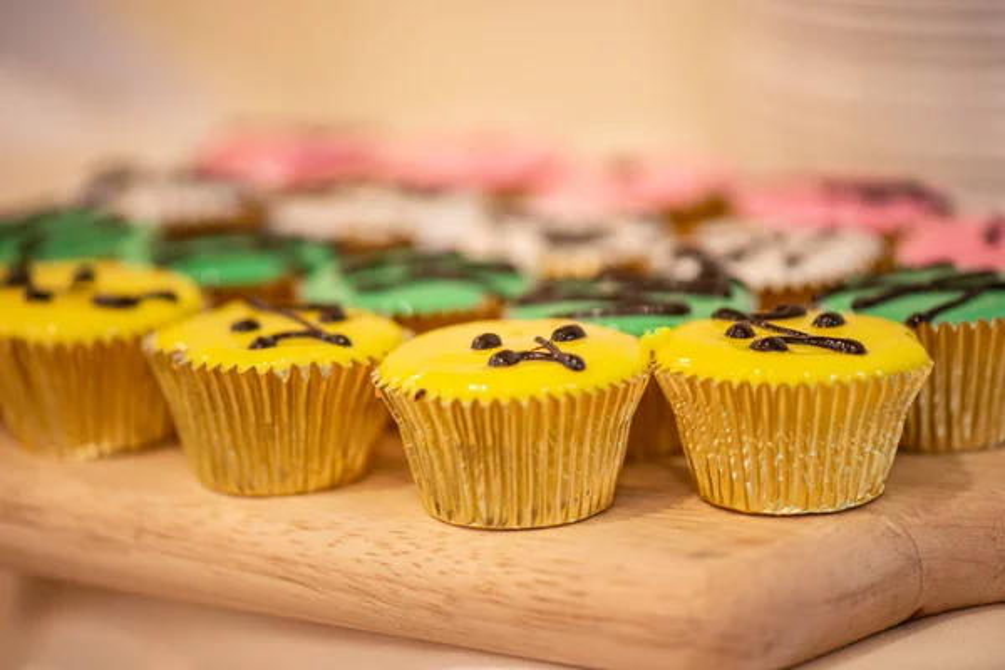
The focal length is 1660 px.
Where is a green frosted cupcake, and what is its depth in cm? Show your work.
Position in the image: (639, 322)
Edges: (546, 282), (679, 436)
Size in the image = √((679 − 546)² + (436 − 282)²) = 203 px
Real size ≈ 5.4 cm
Distance = focal length × real size / size in the image = 1660 × 5.4 / 203 = 44.2 cm
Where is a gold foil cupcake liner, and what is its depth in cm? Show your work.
Position in the image: (518, 456)
Edges: (411, 459), (625, 446)
Size in the image = √((625 − 411)² + (459 − 446)²) = 214 px
Real size ≈ 5.0 cm
Distance = focal length × real size / size in the image = 1660 × 5.0 / 214 = 38.8 cm
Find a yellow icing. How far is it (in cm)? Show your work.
Position in the image: (788, 364)
Edges: (647, 344), (925, 354)
Size in the image = √((925 − 647)² + (354 − 344)²) = 278 px
Real size ≈ 6.5 cm
Distance = focal length × real size / size in the image = 1660 × 6.5 / 278 = 38.8 cm
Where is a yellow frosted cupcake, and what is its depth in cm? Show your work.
Position in the image: (789, 406)
Edges: (672, 402), (910, 402)
Size in the image = 910 − 672 = 238 px
Real size ≈ 5.5 cm
Distance = focal length × real size / size in the image = 1660 × 5.5 / 238 = 38.4 cm
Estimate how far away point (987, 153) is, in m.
0.561
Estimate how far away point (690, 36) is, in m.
0.780
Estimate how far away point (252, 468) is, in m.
0.419
